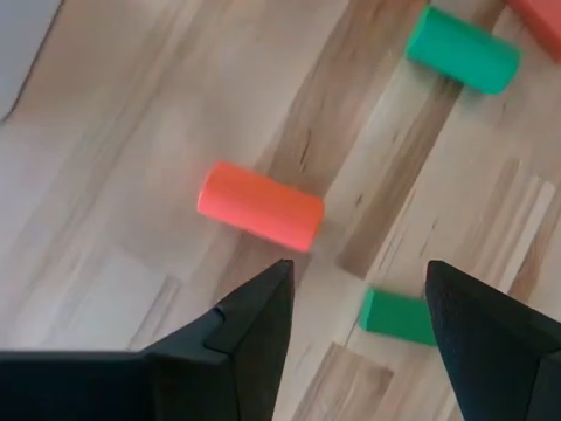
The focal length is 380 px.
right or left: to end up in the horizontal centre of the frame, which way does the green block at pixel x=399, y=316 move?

left

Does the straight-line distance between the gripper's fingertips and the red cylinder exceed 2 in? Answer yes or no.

yes

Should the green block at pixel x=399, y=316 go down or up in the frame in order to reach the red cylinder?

up

